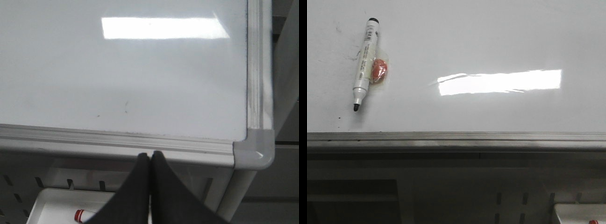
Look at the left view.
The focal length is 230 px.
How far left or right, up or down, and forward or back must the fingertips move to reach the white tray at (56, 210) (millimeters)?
That's 119mm left, 156mm down and 132mm forward.
